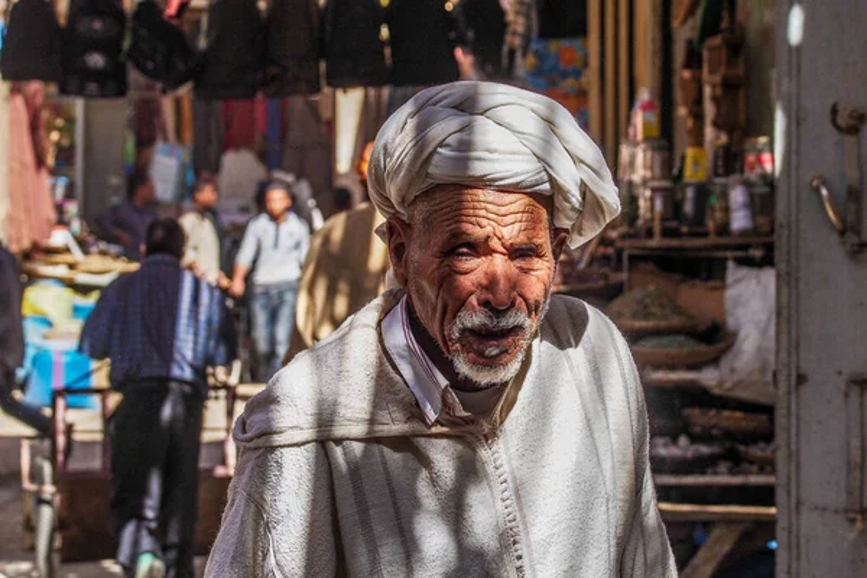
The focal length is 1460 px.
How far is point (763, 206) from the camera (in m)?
5.812
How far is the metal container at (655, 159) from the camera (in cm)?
669.5
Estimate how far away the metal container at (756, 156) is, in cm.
592.2
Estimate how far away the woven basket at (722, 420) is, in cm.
566.4
